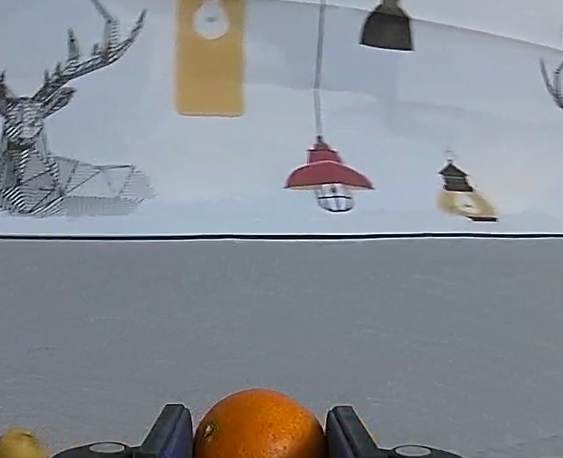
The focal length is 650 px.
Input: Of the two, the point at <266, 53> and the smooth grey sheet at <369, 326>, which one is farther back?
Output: the point at <266, 53>
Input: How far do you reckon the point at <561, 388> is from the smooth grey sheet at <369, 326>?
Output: 14.8 centimeters
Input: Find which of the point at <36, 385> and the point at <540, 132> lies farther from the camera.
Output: the point at <540, 132>
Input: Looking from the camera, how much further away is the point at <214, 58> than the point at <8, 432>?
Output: 25.5 centimeters
